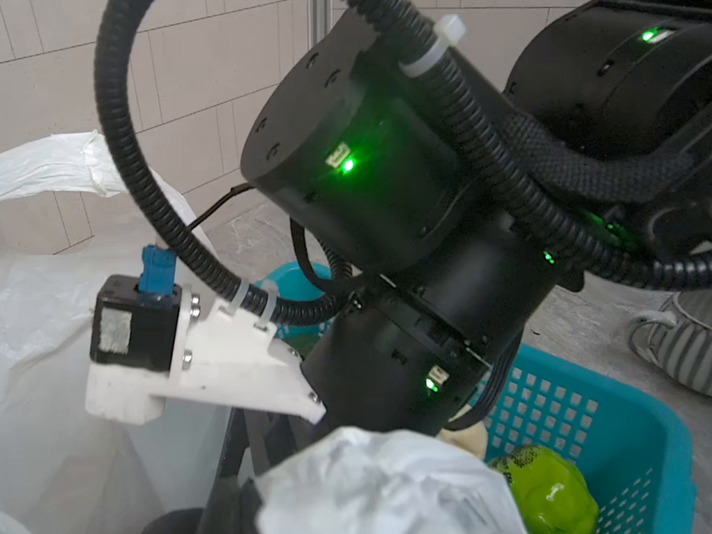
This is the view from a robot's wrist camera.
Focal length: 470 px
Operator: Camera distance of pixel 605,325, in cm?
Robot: About 65.6 cm.
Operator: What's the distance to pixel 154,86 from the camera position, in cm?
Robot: About 64.9 cm.
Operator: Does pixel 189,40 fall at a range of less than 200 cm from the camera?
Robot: Yes.
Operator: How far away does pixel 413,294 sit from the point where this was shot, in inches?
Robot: About 6.4 in.
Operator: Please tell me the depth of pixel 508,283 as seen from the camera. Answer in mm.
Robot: About 166 mm.
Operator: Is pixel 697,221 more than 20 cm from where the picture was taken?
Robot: No.
